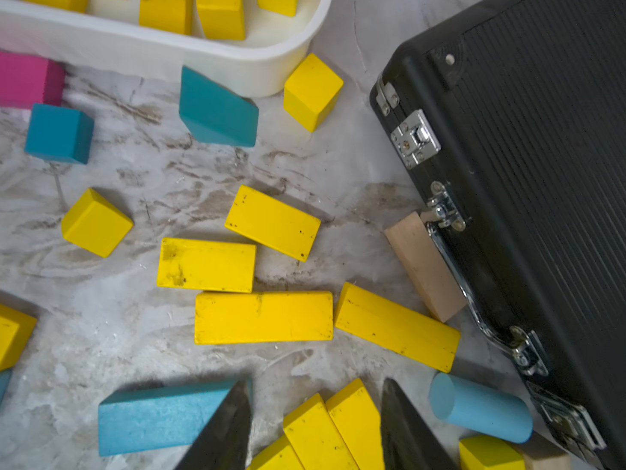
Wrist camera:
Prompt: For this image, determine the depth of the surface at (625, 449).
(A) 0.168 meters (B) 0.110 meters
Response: A

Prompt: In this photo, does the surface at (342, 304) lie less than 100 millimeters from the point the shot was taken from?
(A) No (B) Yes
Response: A

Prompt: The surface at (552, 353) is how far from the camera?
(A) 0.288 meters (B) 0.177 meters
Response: B

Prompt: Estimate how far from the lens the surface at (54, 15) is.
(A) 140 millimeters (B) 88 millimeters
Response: A

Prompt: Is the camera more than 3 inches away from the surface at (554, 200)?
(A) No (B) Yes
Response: B

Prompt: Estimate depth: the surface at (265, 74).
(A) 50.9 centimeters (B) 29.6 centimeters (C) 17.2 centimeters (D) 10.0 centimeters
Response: C

